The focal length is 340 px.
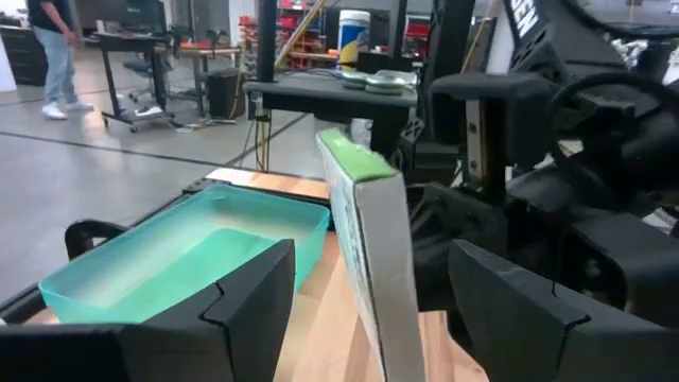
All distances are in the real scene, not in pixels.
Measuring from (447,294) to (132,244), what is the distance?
35.9 centimetres

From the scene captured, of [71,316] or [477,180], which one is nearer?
[477,180]

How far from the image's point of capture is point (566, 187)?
0.600 ft

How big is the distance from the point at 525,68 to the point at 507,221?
0.137 meters

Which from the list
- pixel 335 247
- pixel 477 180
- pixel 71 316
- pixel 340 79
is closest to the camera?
pixel 477 180

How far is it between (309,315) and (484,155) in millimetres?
272

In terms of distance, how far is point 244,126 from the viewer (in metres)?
4.213

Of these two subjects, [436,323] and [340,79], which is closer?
[436,323]

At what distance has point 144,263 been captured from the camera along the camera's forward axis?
405 mm

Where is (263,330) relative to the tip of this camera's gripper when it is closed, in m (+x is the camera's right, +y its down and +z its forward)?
(-0.027, 0.011, -0.034)

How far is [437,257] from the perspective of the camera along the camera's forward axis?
170 mm

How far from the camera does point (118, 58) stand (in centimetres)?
408.6

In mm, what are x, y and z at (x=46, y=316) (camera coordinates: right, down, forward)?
(-297, 122, 340)

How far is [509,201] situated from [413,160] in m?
0.280

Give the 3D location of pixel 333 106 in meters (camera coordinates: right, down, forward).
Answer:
(-0.022, -0.213, 0.833)

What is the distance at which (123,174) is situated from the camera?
281.7 cm

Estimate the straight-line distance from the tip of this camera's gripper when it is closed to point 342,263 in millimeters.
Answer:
357

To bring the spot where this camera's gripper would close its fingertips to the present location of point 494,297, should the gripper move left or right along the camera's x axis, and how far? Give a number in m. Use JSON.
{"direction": "right", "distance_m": 0.025}

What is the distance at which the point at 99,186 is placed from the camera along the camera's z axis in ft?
8.508

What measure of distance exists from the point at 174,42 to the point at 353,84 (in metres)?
4.010

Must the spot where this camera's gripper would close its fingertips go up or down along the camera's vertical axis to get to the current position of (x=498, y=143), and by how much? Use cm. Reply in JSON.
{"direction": "up", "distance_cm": 4.4}

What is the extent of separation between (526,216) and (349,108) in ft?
2.260

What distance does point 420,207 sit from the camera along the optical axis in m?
0.202

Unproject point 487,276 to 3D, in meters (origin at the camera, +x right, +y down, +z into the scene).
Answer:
(0.035, 0.020, 0.083)

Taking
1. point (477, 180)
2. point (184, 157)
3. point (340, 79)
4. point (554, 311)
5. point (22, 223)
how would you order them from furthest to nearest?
point (184, 157), point (22, 223), point (340, 79), point (477, 180), point (554, 311)

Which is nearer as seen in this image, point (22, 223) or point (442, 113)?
point (442, 113)

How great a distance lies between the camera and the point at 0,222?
2085 millimetres
